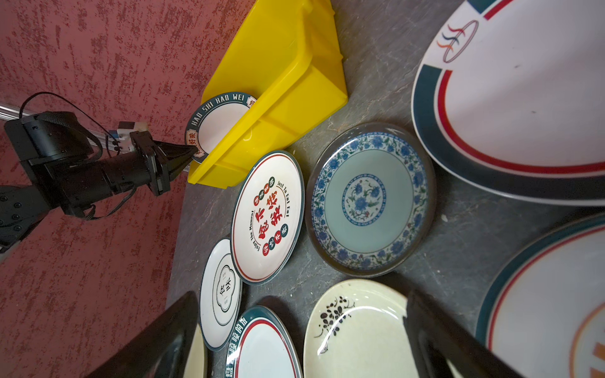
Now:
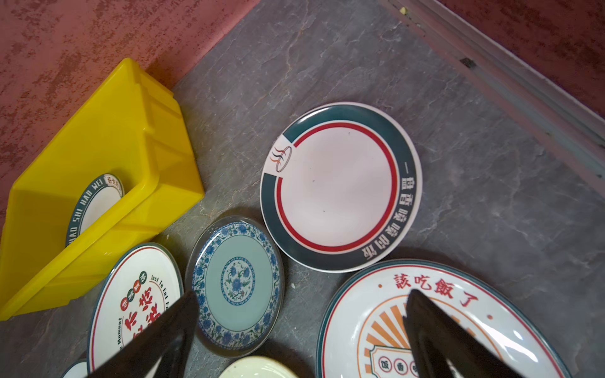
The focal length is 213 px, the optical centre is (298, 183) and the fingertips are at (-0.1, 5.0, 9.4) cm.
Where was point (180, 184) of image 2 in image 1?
[328, 76]
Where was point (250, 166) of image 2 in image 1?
[397, 67]
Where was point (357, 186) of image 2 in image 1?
out of view
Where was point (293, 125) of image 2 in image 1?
out of view
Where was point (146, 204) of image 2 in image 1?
[291, 95]
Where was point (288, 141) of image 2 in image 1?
[474, 13]
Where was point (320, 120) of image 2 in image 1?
out of view
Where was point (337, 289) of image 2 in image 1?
[542, 236]
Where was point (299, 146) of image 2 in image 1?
[493, 17]
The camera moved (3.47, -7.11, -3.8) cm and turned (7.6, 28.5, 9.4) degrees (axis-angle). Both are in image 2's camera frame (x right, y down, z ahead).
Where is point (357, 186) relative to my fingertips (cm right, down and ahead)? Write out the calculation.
In image 1: out of view, so can't triangulate
Estimated depth ≈ 24.2 cm
Right of the camera = (x − centre x) × depth / focal length = (357 − 298) × 24.2 / 213 = 6.7 cm
Down from the camera = (y − centre y) × depth / focal length = (186 − 183) × 24.2 / 213 = 0.3 cm
Offset = (right, down, depth) − fingertips = (6.7, 0.3, 24.2) − (-0.1, 5.0, 9.4) = (6.8, -4.7, 14.8) cm
Would the fingertips close on that exact spot? no
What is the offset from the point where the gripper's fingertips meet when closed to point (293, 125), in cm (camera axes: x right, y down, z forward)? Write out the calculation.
In image 1: out of view, so can't triangulate
Estimated depth ≈ 27.9 cm
Right of the camera ≈ -0.7 cm
Down from the camera ≈ -7.1 cm
Offset = (right, down, depth) − fingertips = (-0.7, -7.1, 27.9) − (-0.1, 5.0, 9.4) = (-0.6, -12.1, 18.5) cm
Would the fingertips close on that exact spot? no
